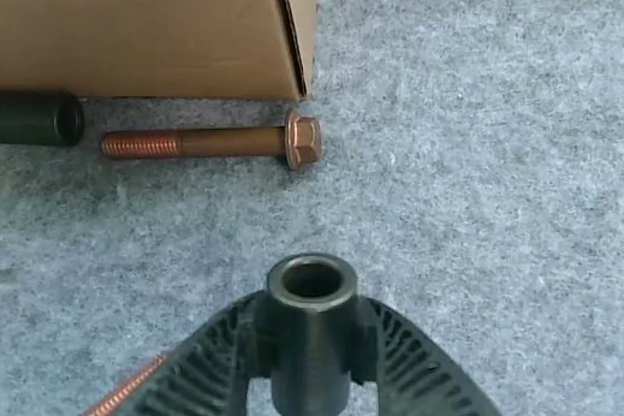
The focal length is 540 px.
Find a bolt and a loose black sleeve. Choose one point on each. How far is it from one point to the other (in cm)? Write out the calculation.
Bolt: pixel (212, 142), depth ≈ 18.1 cm
Loose black sleeve: pixel (30, 119), depth ≈ 17.2 cm
Gap in the image plane ≈ 5.5 cm
Depth gap = 18.1 - 17.2 = 0.9 cm
Straight-line distance = √(gap in the image plane² + depth gap²) = √(5.5² + 0.9²) = 5.6 cm
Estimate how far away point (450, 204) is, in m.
0.18
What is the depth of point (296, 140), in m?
0.18
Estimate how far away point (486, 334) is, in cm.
17.1
